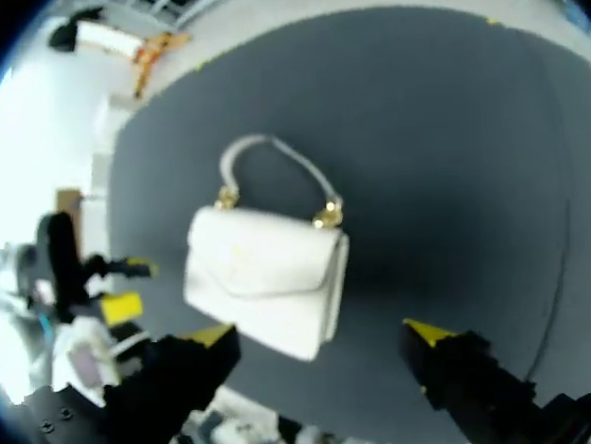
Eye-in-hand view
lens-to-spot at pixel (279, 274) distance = 211 mm
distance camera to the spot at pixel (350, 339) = 233 mm
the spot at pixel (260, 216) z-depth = 243 mm
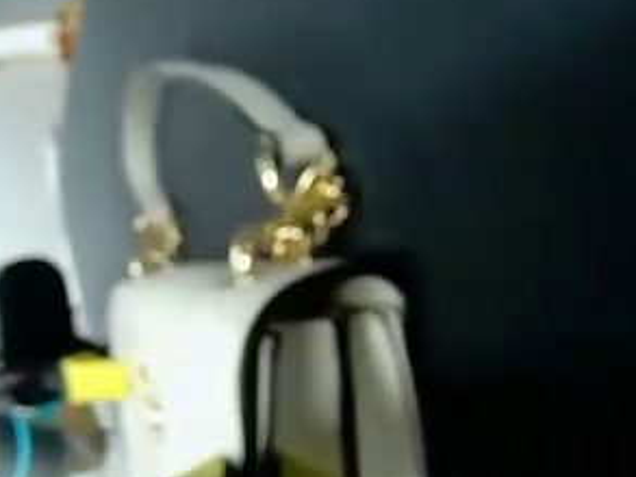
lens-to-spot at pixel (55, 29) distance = 2642 mm
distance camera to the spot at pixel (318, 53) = 129 mm
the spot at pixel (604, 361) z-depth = 74 mm
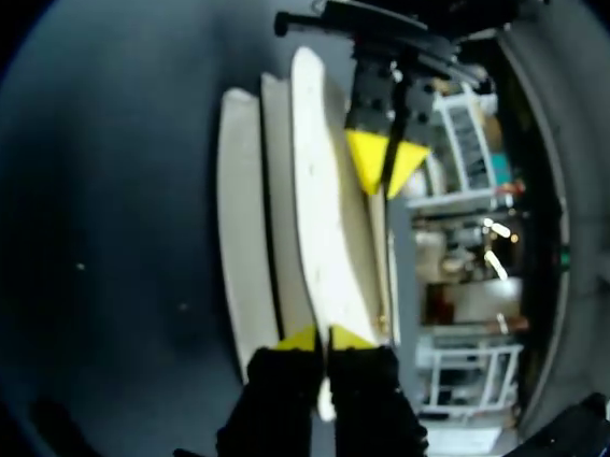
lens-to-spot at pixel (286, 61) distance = 195 mm
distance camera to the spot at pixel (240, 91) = 139 mm
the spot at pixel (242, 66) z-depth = 146 mm
